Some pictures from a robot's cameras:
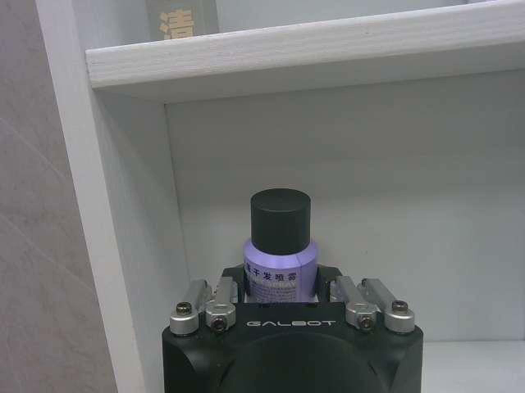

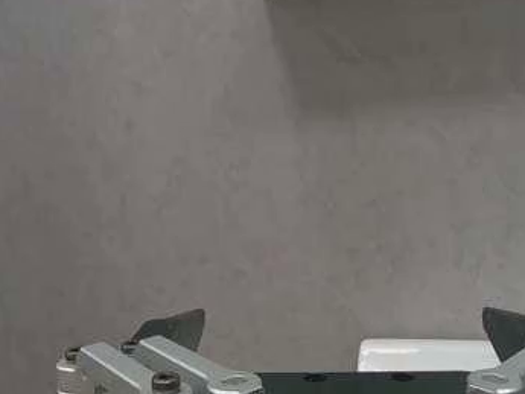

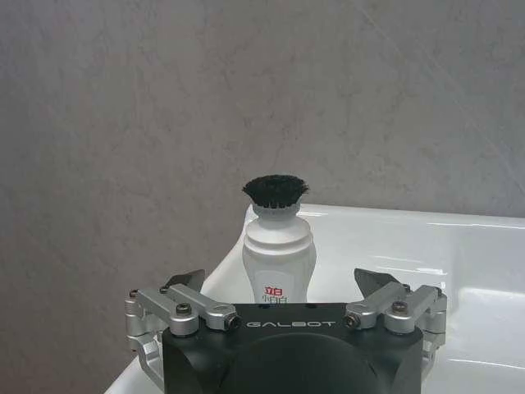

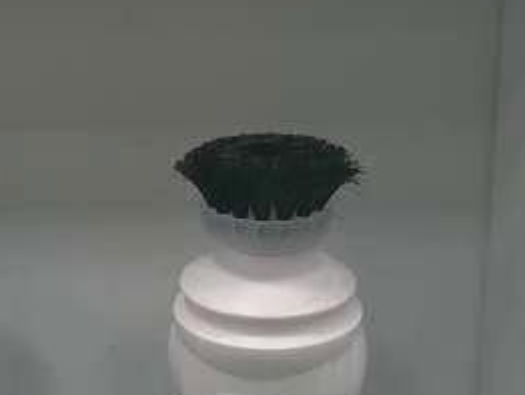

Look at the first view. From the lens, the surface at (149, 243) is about twenty centimetres away.
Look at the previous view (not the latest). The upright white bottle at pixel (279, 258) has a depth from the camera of seventeen centimetres.
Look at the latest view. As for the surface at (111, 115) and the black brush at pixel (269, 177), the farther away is the surface at (111, 115).
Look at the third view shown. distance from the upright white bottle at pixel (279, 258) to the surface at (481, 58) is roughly twenty-six centimetres
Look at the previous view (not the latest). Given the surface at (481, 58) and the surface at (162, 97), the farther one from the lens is the surface at (162, 97).
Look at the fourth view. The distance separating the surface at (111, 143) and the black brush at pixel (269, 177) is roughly ten centimetres.
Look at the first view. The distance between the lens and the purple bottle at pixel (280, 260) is seventeen centimetres.
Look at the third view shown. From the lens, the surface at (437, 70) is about twenty-nine centimetres away.
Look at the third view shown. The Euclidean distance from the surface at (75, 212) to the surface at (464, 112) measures fifty-three centimetres.
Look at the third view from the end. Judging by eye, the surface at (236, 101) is sixty-three centimetres from the camera.
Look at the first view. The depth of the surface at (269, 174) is twenty-four centimetres.
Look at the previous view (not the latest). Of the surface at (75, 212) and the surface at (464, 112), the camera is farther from the surface at (75, 212).
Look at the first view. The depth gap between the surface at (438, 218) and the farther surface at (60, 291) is four centimetres.
